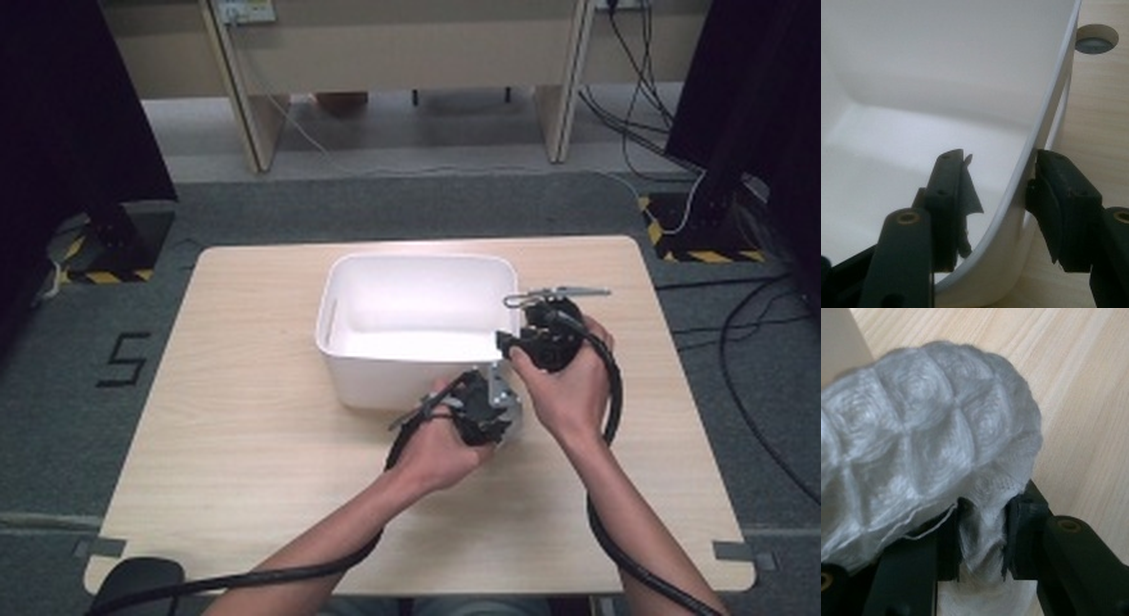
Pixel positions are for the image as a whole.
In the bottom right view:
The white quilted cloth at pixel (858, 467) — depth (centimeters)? 5.8 cm
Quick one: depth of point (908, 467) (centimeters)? 6.3 cm
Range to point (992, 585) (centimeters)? 8.8 cm
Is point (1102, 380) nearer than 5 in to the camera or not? no
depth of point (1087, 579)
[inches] 2.2 in
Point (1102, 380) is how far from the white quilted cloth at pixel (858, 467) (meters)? 0.166 m
